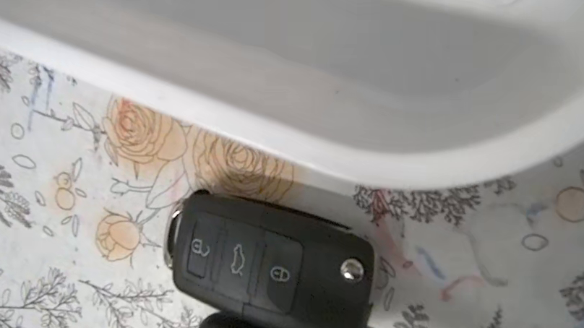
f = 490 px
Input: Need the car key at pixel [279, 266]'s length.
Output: 6.8 cm
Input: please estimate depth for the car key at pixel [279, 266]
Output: 14.3 cm
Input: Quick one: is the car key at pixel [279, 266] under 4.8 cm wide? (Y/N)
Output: Y
